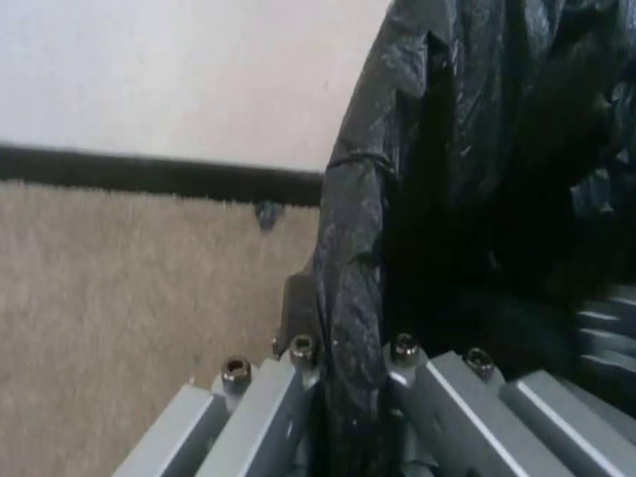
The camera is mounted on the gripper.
From the camera's point of view, is point (244,59) more than 10 in away? yes
How much distance lies between point (130,214) and point (113,223), point to point? Answer in inches. 0.9 in
which one closer to camera, point (15,50) or point (113,223)? point (15,50)
